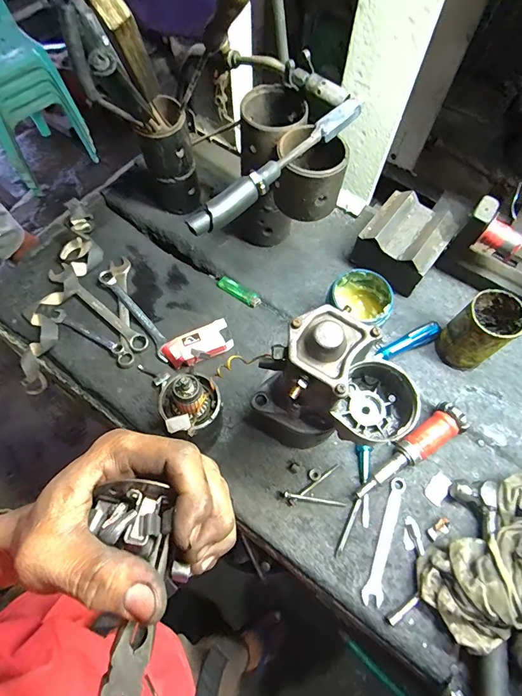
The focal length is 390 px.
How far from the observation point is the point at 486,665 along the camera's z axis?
423mm

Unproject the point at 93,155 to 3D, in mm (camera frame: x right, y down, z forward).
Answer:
(-1003, -1151, 2323)

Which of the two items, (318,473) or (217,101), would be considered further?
(217,101)

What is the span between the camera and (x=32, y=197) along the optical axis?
90.53 inches

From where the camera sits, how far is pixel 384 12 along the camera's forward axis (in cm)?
60.5

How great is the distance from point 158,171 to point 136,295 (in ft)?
0.678

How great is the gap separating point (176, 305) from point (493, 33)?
2.212 meters

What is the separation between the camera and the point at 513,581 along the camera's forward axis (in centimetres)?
42.4

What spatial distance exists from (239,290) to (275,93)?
289 mm

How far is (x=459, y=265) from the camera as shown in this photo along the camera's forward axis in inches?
25.78

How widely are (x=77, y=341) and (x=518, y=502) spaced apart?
67.6 centimetres

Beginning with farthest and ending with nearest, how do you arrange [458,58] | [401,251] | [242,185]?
[458,58] → [401,251] → [242,185]

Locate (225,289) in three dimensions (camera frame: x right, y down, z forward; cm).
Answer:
(-6.1, -10.0, 66.8)

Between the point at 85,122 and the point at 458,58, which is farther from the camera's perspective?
the point at 85,122

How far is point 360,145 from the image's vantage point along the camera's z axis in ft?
2.591

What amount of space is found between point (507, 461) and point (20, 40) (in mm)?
2513

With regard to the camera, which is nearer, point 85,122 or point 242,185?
point 242,185

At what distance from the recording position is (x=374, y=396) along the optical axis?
41.3 centimetres

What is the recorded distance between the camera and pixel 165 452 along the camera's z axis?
20.3 centimetres

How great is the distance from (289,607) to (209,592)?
243 millimetres

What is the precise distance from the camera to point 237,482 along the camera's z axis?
0.538m

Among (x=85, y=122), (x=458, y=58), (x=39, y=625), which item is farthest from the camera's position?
(x=85, y=122)

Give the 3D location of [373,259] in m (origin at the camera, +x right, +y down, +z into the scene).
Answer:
(0.182, -0.143, 0.628)
